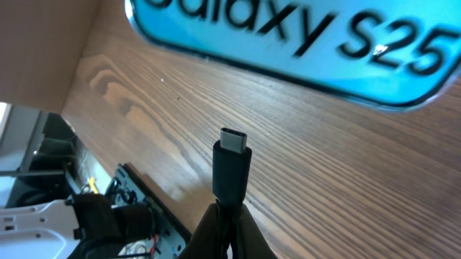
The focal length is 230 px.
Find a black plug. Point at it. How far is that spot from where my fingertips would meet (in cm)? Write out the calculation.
Where the fingertips would meet: pixel (227, 214), depth ≈ 9.5 cm
Black plug: pixel (231, 151), depth ≈ 8.3 cm
Ahead = object depth − fingertip depth = 8.3 − 9.5 = -1.2 cm
Right of the fingertips ≈ 0.1 cm
Down from the fingertips ≈ -2.7 cm
Distance = √(ahead² + right² + down²) = √((-1.2)² + 0.1² + (-2.7)²) = 3.0 cm
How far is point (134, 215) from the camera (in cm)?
38.4
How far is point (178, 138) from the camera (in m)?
0.44
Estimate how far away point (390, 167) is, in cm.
25.6
